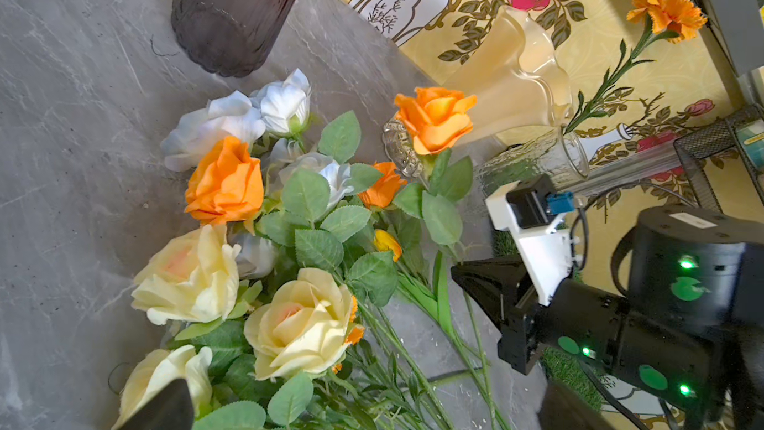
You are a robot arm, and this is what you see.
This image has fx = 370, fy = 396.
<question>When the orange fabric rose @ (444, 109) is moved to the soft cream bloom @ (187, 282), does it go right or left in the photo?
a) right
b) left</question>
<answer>b</answer>
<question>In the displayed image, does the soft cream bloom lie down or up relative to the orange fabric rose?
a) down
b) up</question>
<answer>a</answer>
